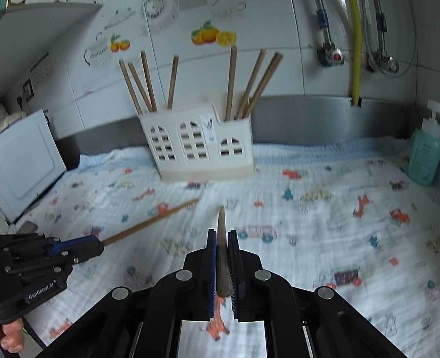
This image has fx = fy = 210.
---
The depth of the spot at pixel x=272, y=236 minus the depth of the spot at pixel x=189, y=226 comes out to -38 mm.
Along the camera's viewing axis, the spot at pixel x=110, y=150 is 565 mm out.
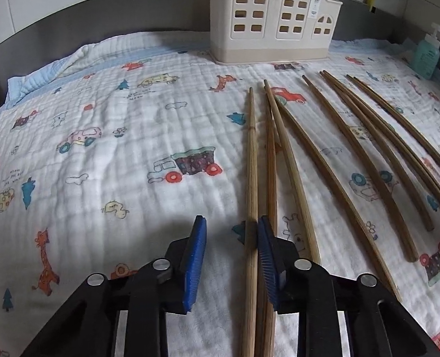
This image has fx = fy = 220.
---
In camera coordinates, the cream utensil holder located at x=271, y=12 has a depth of 211 mm.
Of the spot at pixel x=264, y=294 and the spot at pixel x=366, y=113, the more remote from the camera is the spot at pixel x=366, y=113.
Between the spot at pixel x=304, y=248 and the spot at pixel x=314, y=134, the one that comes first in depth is the spot at pixel x=304, y=248.
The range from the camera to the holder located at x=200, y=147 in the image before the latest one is 347 mm.
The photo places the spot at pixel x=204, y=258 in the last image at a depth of 123 mm.
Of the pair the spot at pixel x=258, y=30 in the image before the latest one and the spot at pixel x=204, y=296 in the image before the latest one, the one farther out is the spot at pixel x=258, y=30 in the image before the latest one.
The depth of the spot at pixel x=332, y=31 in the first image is 304 mm.
